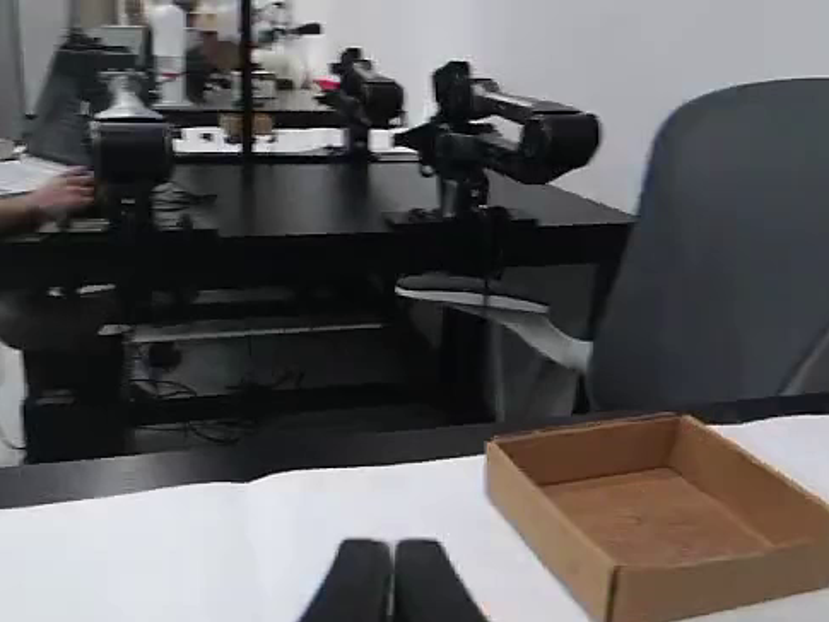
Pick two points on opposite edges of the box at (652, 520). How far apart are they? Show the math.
Actual size: about 16.7 cm
Endpoints: (527, 540), (810, 495)
Size in the image = sqrt((810 - 527)^2 + (540 - 495)^2) = 287 px
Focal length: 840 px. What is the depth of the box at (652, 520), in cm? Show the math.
Distance = focal length * actual size / size in the image = 840 * 16.7 / 287 = 48.9 cm
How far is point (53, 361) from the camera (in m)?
1.69
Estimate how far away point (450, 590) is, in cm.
9.8
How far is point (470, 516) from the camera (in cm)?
53.4
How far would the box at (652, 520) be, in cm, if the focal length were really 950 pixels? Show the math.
Distance = focal length * actual size / size in the image = 950 * 16.7 / 287 = 55.3 cm
